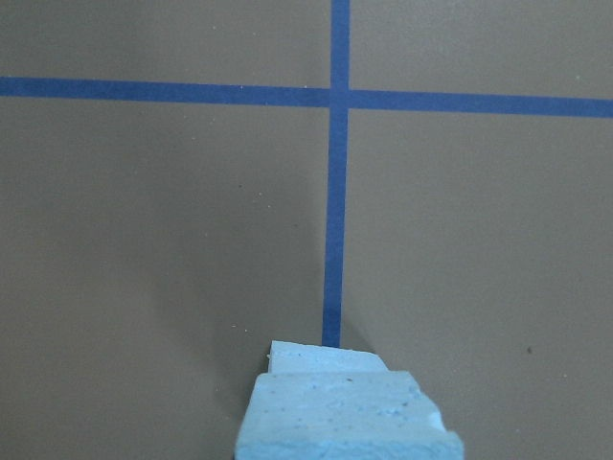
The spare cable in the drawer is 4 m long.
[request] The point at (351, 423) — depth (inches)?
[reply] 4.8 inches.
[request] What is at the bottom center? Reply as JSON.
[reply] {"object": "light blue, foam-like blocky piece"}
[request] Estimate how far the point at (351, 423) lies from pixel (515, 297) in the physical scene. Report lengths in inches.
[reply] 6.6 inches.
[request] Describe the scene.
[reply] The camera looks at a plain grey, speckled surface with two dark blue lines that cross in the upper part of the view. At the bottom edge there are pale blue, foam-like blocky pieces, one in front of the other. Nothing else stands out on the surface.
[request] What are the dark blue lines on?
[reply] A grey, speckled surface
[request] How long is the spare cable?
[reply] 4 m
